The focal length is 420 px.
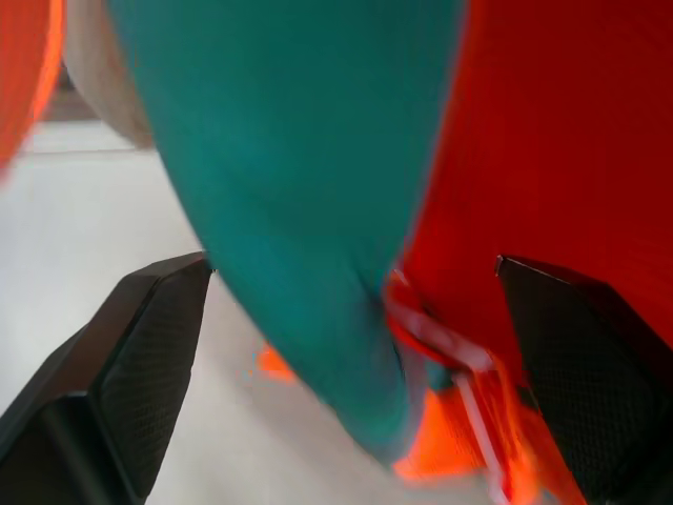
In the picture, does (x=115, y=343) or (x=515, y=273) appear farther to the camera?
(x=515, y=273)

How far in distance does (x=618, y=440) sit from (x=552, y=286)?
2.7 centimetres

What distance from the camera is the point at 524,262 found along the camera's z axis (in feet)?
0.31

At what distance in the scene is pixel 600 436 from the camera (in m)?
0.07

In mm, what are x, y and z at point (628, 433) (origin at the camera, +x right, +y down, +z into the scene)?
(45, 28, 62)

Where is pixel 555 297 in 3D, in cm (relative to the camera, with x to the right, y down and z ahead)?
(4.3, 0.9, 7.9)

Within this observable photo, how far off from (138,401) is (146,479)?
0.02 metres

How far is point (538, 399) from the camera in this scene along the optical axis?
89 mm

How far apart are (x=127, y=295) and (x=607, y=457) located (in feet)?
0.28

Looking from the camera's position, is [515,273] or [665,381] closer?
[665,381]

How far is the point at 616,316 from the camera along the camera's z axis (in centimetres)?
6.8

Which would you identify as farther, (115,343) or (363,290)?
(363,290)

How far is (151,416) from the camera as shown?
6.9 cm

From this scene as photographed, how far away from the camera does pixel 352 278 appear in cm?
8.4

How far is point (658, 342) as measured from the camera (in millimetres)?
62

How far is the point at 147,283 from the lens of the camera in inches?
2.95

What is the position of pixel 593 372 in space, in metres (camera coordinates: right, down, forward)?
(0.045, 0.021, 0.070)

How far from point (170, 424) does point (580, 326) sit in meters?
0.08

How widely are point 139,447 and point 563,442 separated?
2.99 inches

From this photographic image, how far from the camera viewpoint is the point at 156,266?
8.6 cm
